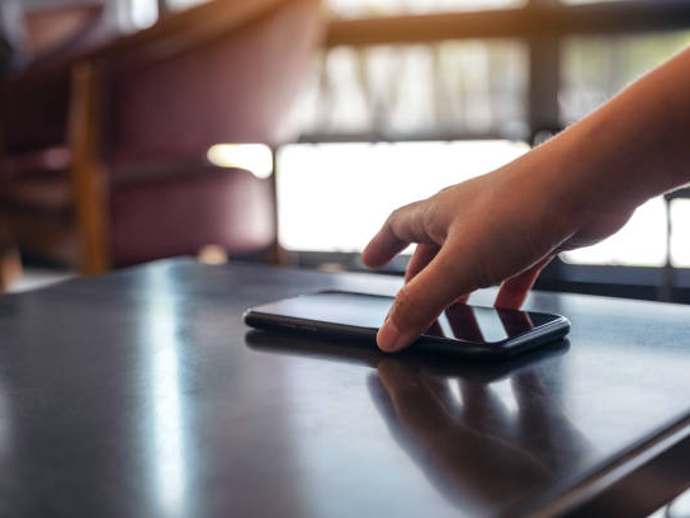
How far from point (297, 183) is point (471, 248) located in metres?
2.98

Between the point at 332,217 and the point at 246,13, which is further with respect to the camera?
the point at 332,217

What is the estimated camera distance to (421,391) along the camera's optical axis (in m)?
0.51

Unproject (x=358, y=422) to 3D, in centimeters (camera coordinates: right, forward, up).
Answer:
(1, 45, -9)

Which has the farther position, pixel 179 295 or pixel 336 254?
pixel 336 254

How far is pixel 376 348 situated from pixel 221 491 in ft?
0.84

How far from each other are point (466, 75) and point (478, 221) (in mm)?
2546

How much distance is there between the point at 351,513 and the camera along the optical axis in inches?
13.4

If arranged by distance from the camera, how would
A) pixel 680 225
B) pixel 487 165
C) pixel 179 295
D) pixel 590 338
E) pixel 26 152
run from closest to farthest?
pixel 590 338 < pixel 179 295 < pixel 680 225 < pixel 26 152 < pixel 487 165

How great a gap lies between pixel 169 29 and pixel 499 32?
3.46ft

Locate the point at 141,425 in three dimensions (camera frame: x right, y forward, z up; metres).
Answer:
(-0.11, 0.46, -0.09)

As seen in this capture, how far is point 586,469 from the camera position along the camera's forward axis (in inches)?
14.9

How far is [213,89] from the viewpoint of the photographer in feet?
6.98

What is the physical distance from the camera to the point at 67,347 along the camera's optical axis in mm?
648

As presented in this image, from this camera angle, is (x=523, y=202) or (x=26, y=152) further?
(x=26, y=152)

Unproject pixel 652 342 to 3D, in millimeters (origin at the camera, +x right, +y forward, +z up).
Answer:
(219, 620, -59)

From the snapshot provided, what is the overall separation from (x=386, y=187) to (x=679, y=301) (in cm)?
170

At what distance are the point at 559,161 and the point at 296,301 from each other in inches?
11.6

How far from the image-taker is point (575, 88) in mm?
2788

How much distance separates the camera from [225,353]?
618mm

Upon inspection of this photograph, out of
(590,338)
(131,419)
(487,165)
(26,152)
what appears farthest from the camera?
(487,165)

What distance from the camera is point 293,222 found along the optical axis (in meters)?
3.46

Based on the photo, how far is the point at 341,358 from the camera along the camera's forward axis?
23.3 inches
